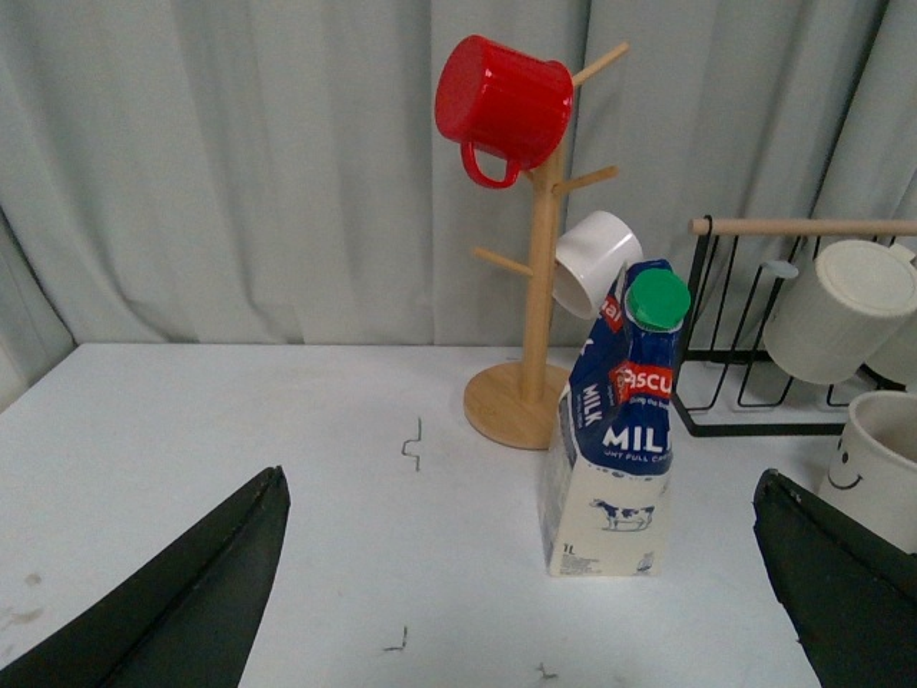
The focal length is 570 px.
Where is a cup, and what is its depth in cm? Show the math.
Location: (505, 101)
Endpoints: (476, 180), (520, 53)
Size in the image = √((520 - 476)² + (180 - 53)²) = 134 px
Real size ≈ 8.1 cm
Distance from the camera = focal length × real size / size in the image = 570 × 8.1 / 134 = 34.5 cm
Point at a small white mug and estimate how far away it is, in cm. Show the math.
Location: (593, 250)
Endpoints: (558, 301), (623, 221)
Size in the image = √((623 - 558)² + (301 - 221)²) = 103 px
Real size ≈ 8.8 cm
Distance from the camera = focal length × real size / size in the image = 570 × 8.8 / 103 = 48.7 cm
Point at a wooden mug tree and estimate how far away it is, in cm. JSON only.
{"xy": [510, 397], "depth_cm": 53.0}
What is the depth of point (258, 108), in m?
0.48
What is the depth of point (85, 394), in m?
0.56
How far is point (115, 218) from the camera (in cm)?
53.6
